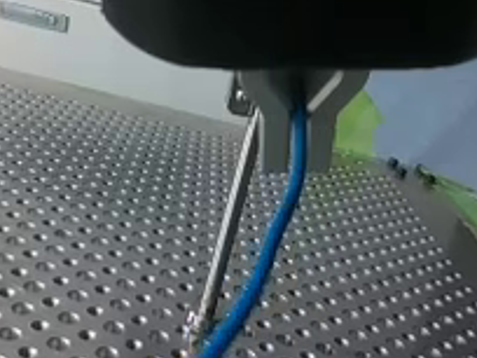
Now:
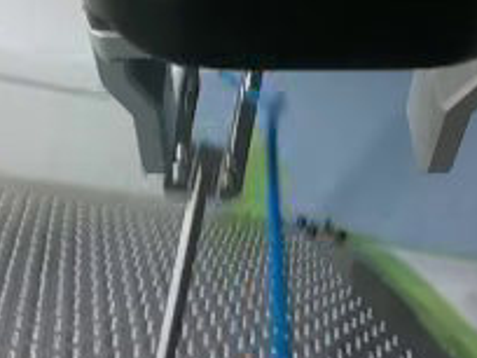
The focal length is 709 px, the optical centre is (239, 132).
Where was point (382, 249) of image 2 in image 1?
[469, 196]
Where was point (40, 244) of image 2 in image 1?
[141, 159]
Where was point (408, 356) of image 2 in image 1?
[466, 289]
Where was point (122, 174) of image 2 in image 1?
hidden
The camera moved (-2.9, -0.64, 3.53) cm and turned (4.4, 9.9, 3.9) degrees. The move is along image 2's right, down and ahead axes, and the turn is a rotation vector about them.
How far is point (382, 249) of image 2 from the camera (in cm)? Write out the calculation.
In image 1: (469, 196)
Lens distortion: small
With the camera's turn undone = (469, 196) rotated by (-4.4, -9.9, -3.9) degrees = (346, 236)
Parallax in x = 346 - 382 = -36 px
Pixels from centre = 346 - 239 = 107 px
Depth = (focal length · move right - pixels from centre · move ahead) / parallax = (709 · (-2.9) - 107 · 3.53) / (-36) = (-2056.1 - 377.71) / (-36) = -2433.81 / (-36) = 67.6 cm
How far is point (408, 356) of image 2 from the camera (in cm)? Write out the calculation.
In image 1: (466, 289)
Lens distortion: small
With the camera's turn undone = (466, 289) rotated by (-4.4, -9.9, -3.9) degrees = (351, 328)
Parallax in x = 351 - 408 = -57 px
Pixels from centre = 351 - 239 = 112 px
Depth = (focal length · move right - pixels from centre · move ahead) / parallax = (709 · (-2.9) - 112 · 3.53) / (-57) = (-2056.1 - 395.36) / (-57) = -2451.46 / (-57) = 43.0 cm
